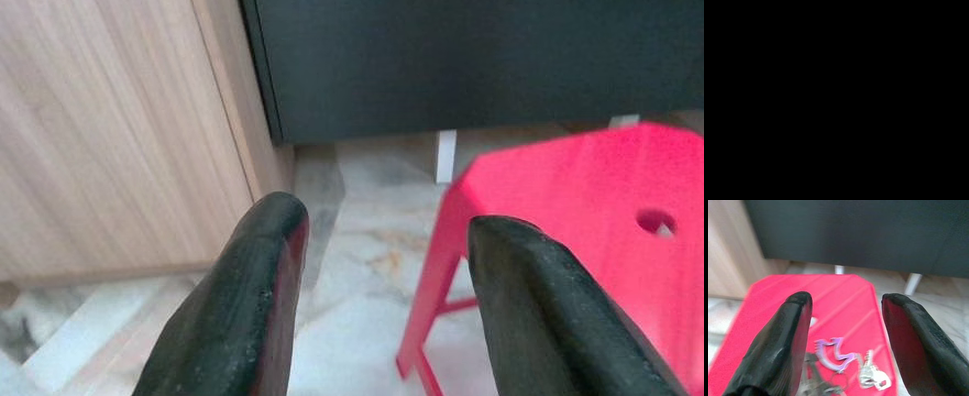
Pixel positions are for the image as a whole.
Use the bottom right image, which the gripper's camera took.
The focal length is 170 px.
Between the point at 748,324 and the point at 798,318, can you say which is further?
the point at 748,324

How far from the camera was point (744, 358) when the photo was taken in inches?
2.38

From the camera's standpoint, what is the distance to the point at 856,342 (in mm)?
246

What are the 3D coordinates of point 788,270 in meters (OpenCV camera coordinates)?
(-0.338, -0.171, 1.092)

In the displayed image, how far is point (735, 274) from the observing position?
0.666 metres

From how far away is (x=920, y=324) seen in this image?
0.063 meters

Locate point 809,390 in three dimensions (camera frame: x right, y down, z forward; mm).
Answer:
(-35, 113, 196)

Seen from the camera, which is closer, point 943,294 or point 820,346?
point 820,346

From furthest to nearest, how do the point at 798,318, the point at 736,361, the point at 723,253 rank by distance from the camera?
the point at 723,253, the point at 736,361, the point at 798,318

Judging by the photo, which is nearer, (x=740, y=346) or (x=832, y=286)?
(x=740, y=346)

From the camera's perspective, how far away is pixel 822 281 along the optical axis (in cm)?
34.7

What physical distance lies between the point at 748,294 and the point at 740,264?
428 mm

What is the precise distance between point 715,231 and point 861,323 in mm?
580

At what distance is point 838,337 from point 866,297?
0.344ft

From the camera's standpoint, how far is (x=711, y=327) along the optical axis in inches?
30.63

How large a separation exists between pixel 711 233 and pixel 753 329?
0.479m

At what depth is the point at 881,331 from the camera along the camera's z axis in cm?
26.0

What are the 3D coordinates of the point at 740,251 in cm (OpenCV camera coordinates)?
(-39.6, -17.8, 65.3)

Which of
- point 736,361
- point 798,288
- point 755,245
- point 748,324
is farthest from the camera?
point 755,245

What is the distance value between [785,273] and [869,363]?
37.48 inches

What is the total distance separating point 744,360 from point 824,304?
24.2 cm

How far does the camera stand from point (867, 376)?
0.210 metres

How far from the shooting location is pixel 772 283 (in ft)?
1.126
